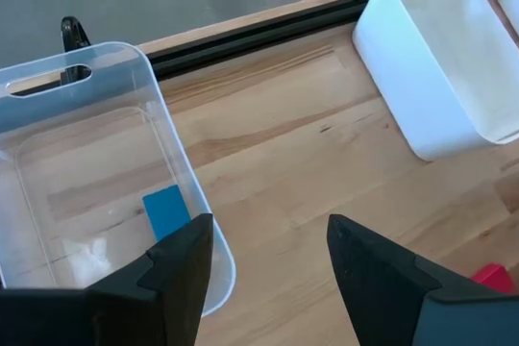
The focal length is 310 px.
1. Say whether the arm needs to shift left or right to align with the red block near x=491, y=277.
Right
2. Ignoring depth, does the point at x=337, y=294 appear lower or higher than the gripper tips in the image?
Lower
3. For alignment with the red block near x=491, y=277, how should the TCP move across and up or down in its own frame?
226 mm to the right; 139 mm down
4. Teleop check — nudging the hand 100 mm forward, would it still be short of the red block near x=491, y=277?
Yes
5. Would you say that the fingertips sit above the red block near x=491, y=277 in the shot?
Yes
